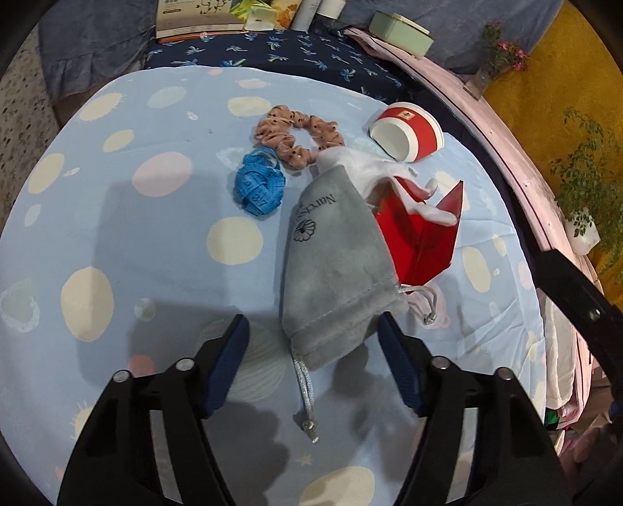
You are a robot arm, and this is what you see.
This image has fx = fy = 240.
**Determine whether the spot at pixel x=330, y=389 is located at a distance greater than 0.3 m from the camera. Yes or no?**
No.

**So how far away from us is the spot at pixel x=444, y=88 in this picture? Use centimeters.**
43.4 cm.

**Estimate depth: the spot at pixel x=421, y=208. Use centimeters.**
The camera is 13.5 cm from the spot at pixel x=421, y=208.

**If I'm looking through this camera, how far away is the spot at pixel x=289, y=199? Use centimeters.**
Roughly 16.4 cm.

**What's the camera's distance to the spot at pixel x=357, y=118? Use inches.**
9.7 in or so.

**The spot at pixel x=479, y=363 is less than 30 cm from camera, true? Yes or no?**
Yes.

